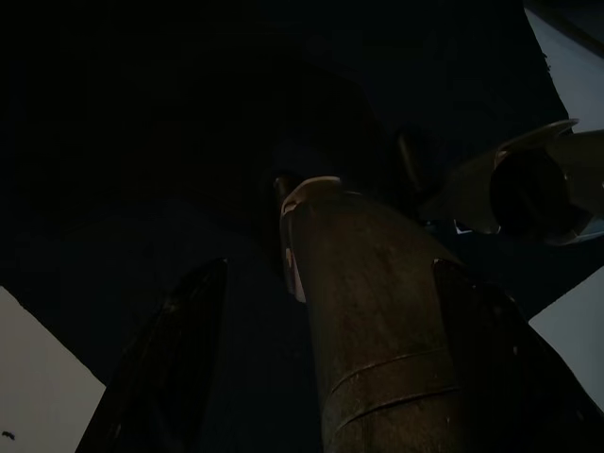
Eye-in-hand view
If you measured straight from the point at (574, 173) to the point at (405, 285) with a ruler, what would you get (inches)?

Roughly 8.7 inches.

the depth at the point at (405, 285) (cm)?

Roughly 13.2 centimeters.

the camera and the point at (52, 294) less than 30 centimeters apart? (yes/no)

No.

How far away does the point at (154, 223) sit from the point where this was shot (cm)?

Roughly 58.0 centimeters.

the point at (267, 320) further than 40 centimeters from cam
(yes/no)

Yes.

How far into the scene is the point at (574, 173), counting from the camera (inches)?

Roughly 10.6 inches.

